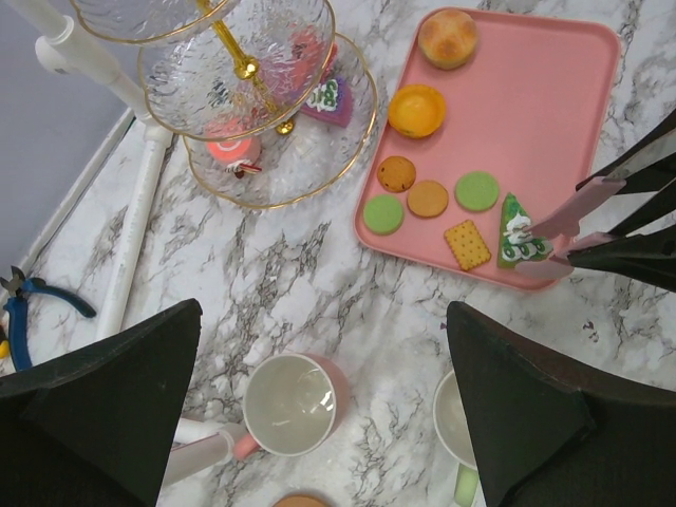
<question>Please estimate the fingertips' distance from the green cake at (514, 235). I need it in inches.</question>
<answer>Approximately 11.8 inches.</answer>
<question>Sideways distance, fingertips to the mugs at (293, 404) (inches)?</question>
<answer>Left 1.7 inches.</answer>
<question>How far forward is the mugs at (293, 404), measured from the fingertips along where the gripper points (inches)?</question>
<answer>Approximately 2.9 inches.</answer>
